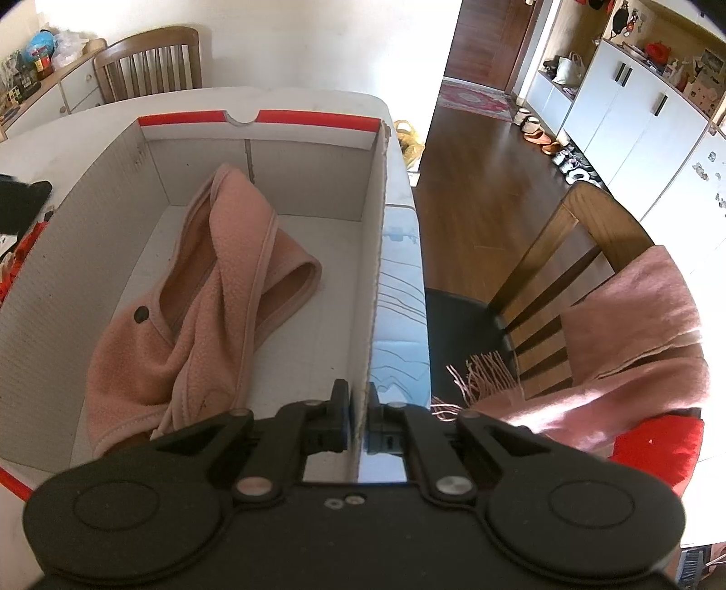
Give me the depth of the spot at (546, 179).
The camera is 68.3 in from the spot at (546, 179).
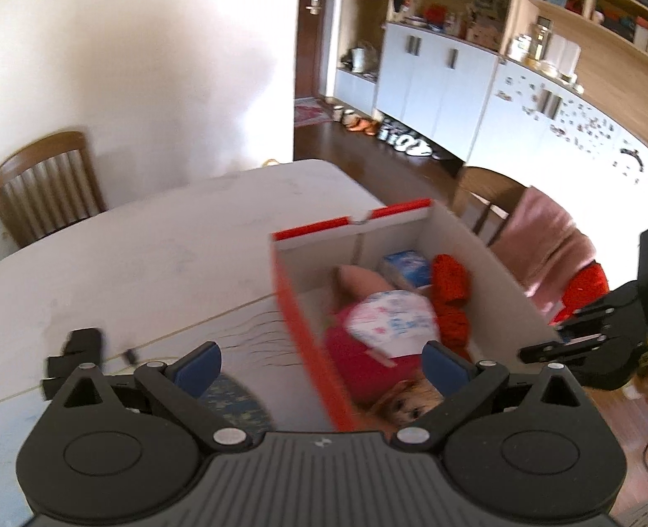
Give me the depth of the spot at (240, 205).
The camera is 19.4 in from the spot at (240, 205).
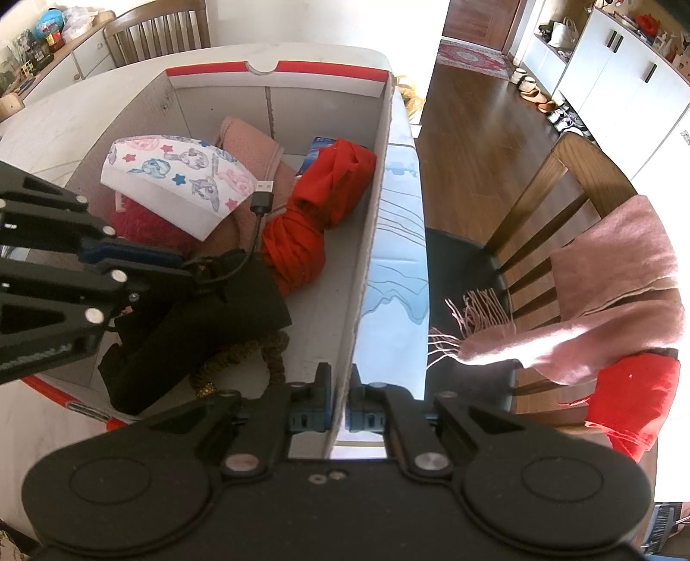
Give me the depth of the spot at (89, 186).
The camera is 6.8 in from the spot at (89, 186).
